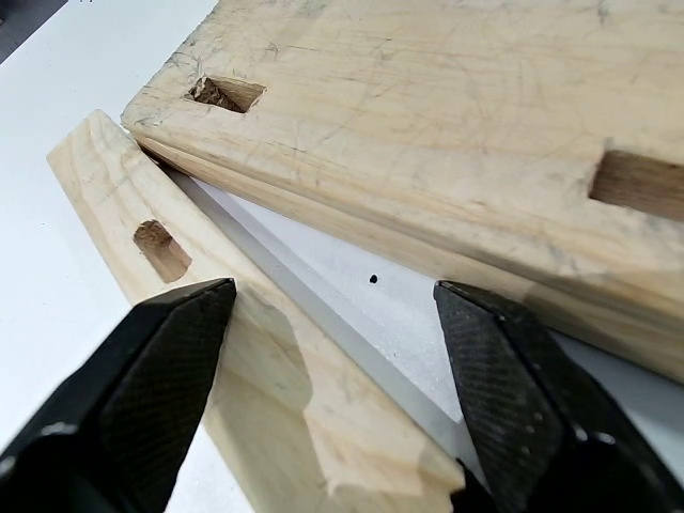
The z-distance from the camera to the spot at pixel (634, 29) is 7.9 cm.
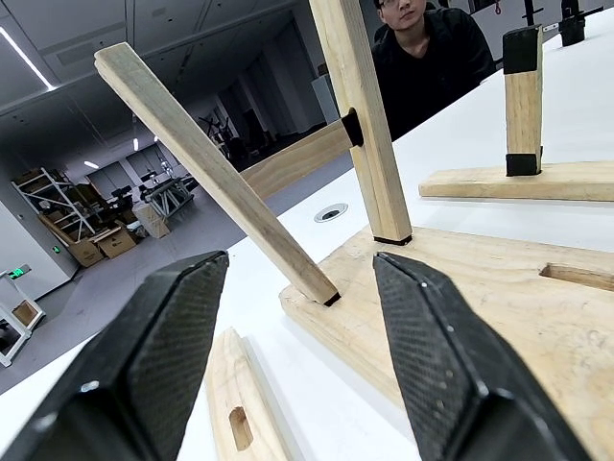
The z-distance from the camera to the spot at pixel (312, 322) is 22.4 cm.
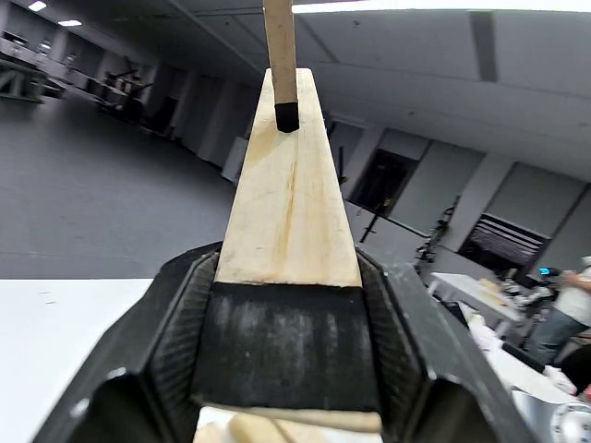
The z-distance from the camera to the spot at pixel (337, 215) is 9.2 cm.
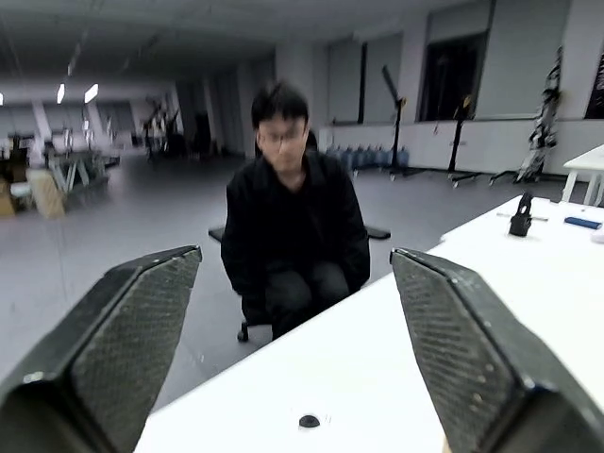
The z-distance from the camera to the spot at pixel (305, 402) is 39.4 cm.
